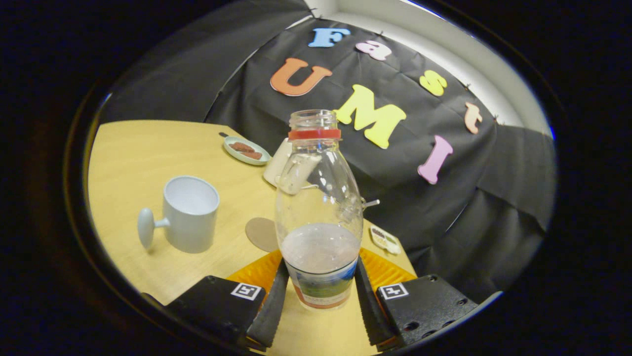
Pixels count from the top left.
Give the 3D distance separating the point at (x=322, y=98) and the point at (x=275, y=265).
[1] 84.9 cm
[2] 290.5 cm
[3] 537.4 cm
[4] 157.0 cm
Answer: 1
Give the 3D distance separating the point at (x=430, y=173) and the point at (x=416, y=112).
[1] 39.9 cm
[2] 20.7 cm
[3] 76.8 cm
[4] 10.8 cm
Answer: 1
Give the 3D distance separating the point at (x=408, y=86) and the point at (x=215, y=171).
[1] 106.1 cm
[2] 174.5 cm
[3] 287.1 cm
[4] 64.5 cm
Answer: 1
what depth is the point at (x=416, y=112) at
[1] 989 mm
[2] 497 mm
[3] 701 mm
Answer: 3
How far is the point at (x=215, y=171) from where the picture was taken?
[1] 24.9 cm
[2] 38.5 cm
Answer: 2
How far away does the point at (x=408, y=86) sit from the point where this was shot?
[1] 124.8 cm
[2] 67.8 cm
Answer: 2
